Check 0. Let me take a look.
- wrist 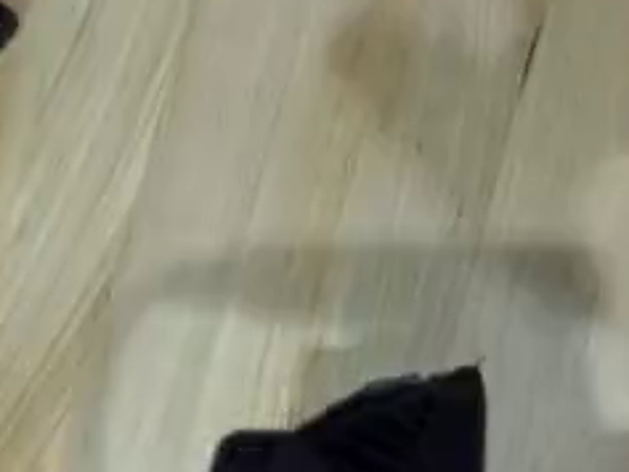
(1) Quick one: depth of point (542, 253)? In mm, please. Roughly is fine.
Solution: Approx. 381 millimeters.
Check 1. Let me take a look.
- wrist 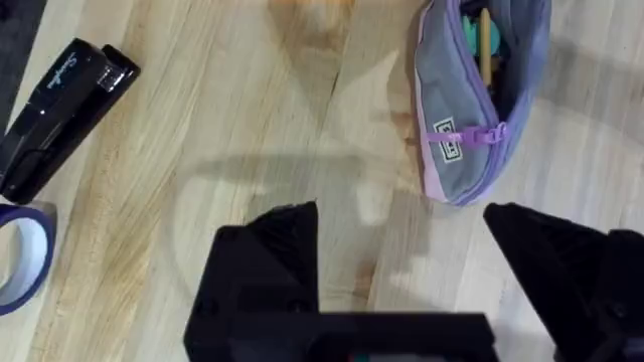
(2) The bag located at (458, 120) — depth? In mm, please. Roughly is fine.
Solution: Approx. 315 millimeters.
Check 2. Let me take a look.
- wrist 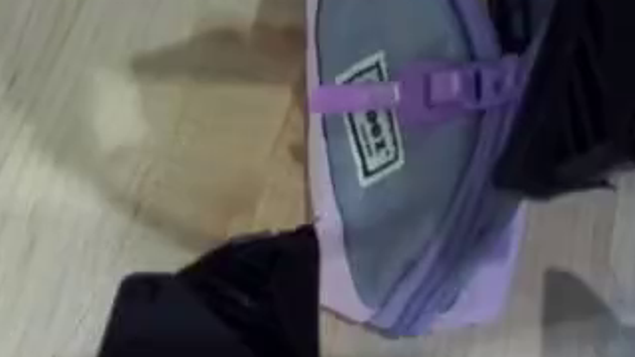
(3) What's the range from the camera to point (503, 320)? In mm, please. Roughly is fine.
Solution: Approx. 266 millimeters.
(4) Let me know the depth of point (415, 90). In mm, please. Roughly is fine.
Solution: Approx. 200 millimeters.
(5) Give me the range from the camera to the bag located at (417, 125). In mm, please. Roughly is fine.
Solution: Approx. 208 millimeters.
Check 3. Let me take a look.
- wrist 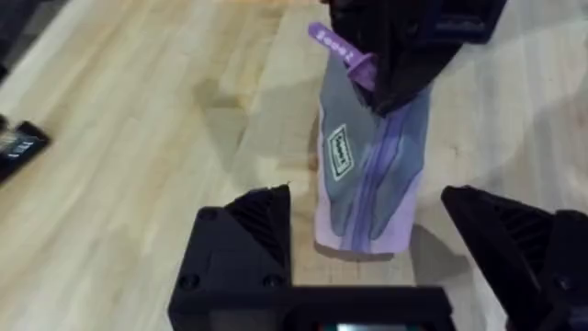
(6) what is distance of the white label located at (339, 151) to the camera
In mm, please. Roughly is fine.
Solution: Approx. 237 millimeters.
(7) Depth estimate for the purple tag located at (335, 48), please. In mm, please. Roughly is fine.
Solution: Approx. 159 millimeters.
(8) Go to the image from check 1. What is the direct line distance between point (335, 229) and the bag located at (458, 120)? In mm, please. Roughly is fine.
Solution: Approx. 162 millimeters.
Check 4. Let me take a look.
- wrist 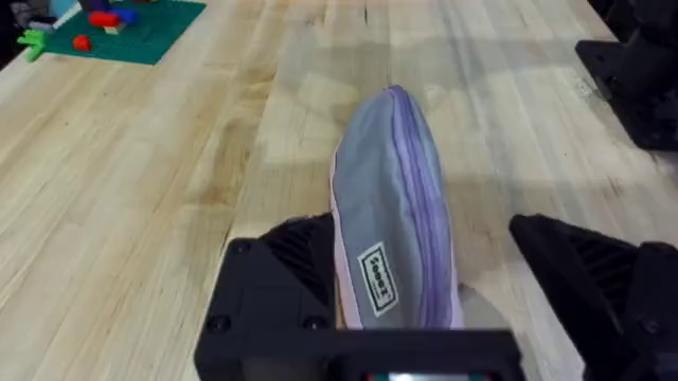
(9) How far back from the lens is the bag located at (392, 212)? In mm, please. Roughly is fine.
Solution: Approx. 217 millimeters.
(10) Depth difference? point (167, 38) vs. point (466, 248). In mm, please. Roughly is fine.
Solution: Approx. 191 millimeters.
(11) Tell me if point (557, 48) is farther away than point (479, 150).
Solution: Yes.
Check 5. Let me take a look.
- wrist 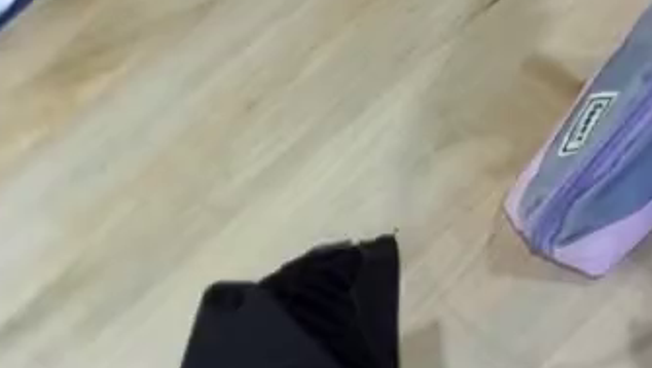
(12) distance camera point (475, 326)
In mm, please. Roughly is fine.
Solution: Approx. 379 millimeters.
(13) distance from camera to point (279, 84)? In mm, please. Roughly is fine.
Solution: Approx. 461 millimeters.
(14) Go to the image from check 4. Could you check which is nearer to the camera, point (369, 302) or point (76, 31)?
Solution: Point (369, 302).
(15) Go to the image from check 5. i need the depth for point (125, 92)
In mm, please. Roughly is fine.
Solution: Approx. 483 millimeters.
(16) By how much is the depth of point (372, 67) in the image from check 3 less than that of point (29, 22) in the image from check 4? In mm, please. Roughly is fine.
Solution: 328 millimeters.
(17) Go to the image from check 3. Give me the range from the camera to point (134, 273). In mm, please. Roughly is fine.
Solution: Approx. 284 millimeters.
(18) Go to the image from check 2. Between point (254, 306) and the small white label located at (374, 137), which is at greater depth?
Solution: The small white label located at (374, 137).
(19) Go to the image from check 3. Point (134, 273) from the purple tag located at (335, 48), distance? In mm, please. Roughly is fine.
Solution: Approx. 247 millimeters.
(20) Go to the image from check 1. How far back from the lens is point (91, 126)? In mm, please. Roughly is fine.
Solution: Approx. 376 millimeters.
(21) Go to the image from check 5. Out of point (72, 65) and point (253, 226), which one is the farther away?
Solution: Point (72, 65).
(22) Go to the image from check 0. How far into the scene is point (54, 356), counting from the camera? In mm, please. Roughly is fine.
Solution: Approx. 402 millimeters.
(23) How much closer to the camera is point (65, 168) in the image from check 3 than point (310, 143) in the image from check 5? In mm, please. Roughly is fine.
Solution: 100 millimeters.
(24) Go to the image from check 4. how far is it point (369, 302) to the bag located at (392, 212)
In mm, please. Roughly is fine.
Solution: Approx. 56 millimeters.
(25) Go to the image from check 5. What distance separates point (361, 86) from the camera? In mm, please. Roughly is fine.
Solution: Approx. 448 millimeters.
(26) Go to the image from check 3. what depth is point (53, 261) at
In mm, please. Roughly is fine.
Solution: Approx. 294 millimeters.
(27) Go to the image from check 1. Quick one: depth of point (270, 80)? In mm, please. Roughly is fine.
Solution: Approx. 391 millimeters.
